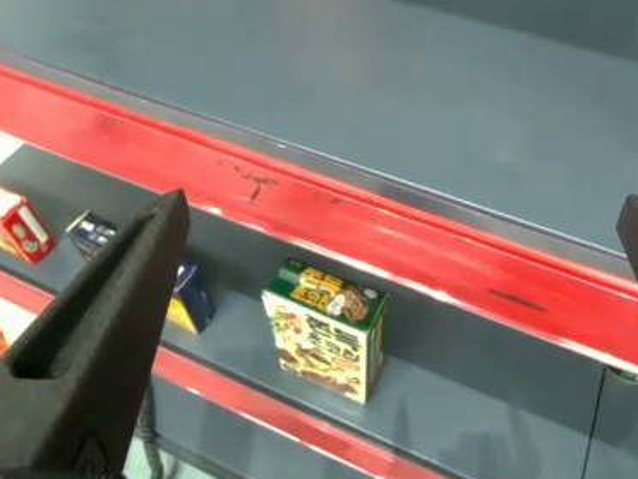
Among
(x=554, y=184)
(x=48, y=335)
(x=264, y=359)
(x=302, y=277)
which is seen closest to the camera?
(x=48, y=335)

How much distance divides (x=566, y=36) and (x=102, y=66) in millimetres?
263

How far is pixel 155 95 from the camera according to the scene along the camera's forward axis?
30.2 cm

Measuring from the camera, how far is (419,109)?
0.286 metres

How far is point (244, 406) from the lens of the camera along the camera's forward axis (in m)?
0.674

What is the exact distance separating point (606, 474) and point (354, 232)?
47.8cm

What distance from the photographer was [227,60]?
31.7cm

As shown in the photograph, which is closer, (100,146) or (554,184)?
(554,184)

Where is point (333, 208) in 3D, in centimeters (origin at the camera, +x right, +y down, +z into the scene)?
(0.7, -1.5, 27.0)

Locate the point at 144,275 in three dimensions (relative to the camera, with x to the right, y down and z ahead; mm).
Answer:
(-30, 6, 101)

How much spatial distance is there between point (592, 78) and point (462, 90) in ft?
0.239

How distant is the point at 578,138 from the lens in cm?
26.8

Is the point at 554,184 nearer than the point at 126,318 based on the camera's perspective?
No

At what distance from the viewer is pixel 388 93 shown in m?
0.295

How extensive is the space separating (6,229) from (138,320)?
699mm

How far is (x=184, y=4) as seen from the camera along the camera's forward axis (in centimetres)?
34.9

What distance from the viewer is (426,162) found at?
0.265 metres

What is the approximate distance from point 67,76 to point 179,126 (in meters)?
0.071

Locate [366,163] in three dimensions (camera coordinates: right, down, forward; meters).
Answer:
(0.023, -0.036, 0.267)

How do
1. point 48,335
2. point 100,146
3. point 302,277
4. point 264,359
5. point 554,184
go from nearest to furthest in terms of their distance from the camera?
point 48,335, point 554,184, point 100,146, point 302,277, point 264,359

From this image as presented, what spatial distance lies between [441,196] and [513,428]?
440 mm

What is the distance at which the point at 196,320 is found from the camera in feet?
2.202

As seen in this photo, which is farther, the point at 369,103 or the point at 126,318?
the point at 369,103
